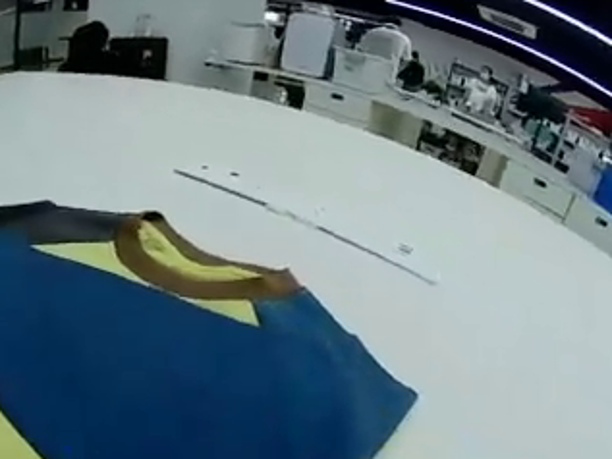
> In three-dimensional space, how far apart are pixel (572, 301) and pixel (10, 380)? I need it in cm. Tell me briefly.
distance from pixel (572, 301) to pixel (10, 380) is roughly 55.8 centimeters
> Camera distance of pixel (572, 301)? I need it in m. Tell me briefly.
Pixel (572, 301) sits 0.432 meters from the camera.
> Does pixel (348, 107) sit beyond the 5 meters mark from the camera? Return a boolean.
false
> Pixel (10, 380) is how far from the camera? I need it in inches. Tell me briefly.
Measured from the camera, pixel (10, 380) is 5.6 inches away.
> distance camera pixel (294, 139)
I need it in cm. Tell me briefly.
From the viewpoint of this photo, pixel (294, 139) is 69.8 centimeters away.
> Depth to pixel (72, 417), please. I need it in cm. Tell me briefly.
The estimated depth of pixel (72, 417) from the camera is 13.7 centimeters.
